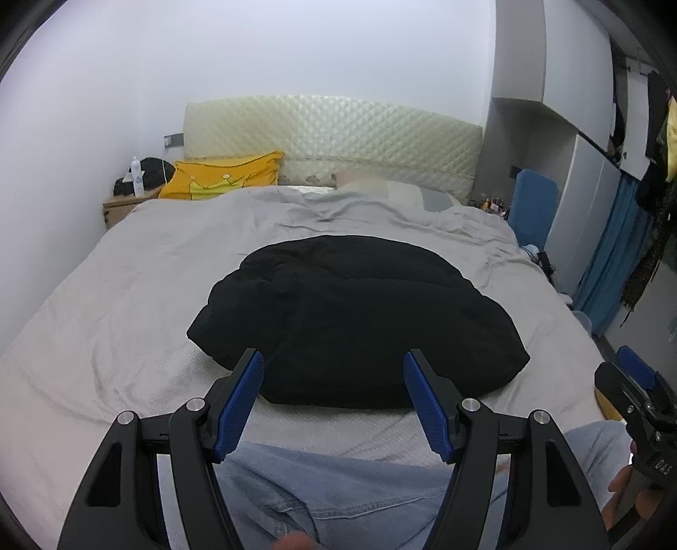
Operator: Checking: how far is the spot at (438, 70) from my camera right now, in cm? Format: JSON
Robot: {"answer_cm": 102.5}
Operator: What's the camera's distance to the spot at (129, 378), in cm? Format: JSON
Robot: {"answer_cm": 33.4}
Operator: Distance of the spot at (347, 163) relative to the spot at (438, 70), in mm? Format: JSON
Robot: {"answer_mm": 829}
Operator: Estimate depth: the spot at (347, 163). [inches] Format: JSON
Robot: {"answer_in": 51.3}
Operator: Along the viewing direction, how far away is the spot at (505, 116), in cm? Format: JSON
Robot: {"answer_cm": 109.0}
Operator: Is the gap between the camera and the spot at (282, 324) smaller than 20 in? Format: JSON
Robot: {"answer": true}
